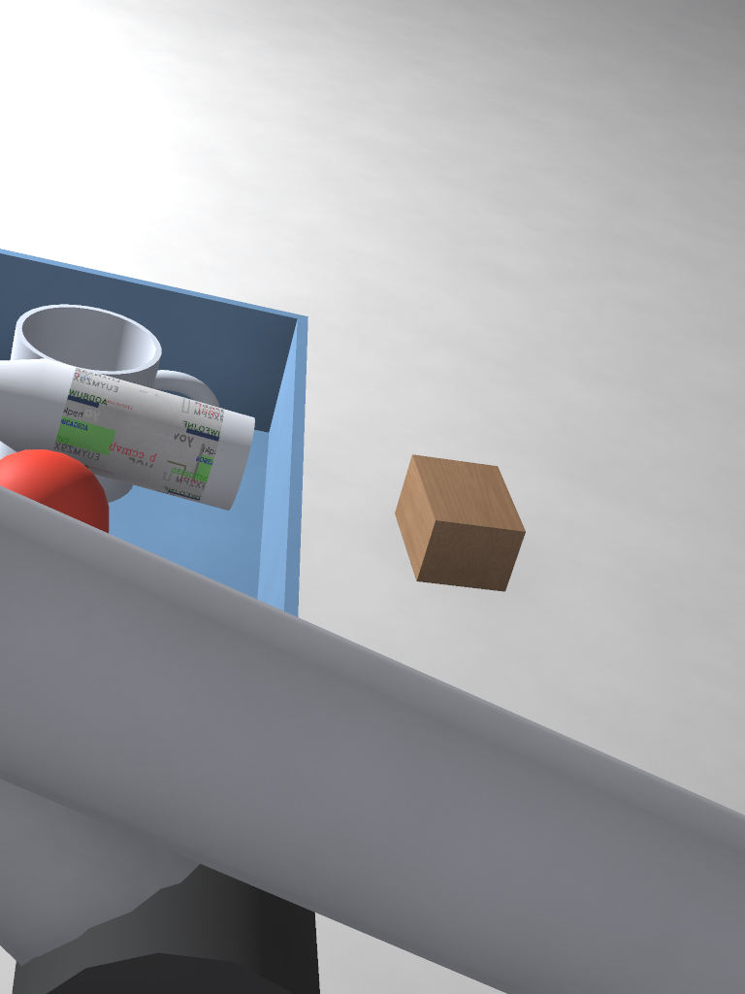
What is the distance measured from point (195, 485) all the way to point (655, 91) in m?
1.163

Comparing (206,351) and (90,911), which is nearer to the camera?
(90,911)

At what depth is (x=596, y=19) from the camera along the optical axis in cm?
205.2

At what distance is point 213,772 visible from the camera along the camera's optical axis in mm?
397

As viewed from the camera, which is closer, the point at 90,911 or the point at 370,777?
the point at 370,777

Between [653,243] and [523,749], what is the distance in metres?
1.082

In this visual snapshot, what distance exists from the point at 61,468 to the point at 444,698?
0.404 metres

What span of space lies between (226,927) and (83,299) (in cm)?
57.6

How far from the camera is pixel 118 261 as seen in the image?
3.817 ft

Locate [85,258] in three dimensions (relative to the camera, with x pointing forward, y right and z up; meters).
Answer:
(1.155, -0.184, 0.153)

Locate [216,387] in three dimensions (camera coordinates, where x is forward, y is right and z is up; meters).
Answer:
(0.994, -0.086, 0.060)

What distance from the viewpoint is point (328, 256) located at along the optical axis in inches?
49.49

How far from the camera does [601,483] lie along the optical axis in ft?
3.488

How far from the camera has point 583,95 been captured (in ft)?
5.805

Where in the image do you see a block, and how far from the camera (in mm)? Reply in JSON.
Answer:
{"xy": [459, 523], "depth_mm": 904}

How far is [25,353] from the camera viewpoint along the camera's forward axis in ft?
2.835

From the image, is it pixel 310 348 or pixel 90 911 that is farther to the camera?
pixel 310 348

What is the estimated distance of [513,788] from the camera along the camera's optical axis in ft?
1.342
